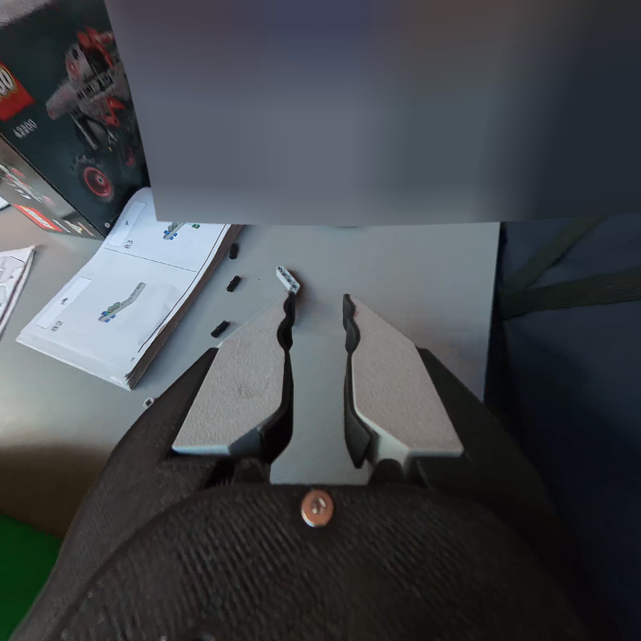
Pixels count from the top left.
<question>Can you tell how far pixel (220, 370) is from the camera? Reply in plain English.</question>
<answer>The z-distance from the camera to pixel (220, 370) is 85 millimeters.</answer>
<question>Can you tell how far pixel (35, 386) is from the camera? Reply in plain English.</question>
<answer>The z-distance from the camera to pixel (35, 386) is 207 millimeters.</answer>
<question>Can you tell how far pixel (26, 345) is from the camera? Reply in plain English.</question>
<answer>The z-distance from the camera to pixel (26, 345) is 225 millimeters.</answer>
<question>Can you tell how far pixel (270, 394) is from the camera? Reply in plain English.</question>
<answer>The z-distance from the camera to pixel (270, 394) is 77 millimeters.</answer>
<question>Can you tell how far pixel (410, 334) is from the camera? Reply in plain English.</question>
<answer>The z-distance from the camera to pixel (410, 334) is 204 millimeters.</answer>
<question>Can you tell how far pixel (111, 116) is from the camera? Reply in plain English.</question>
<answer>The z-distance from the camera to pixel (111, 116) is 252 millimeters.</answer>
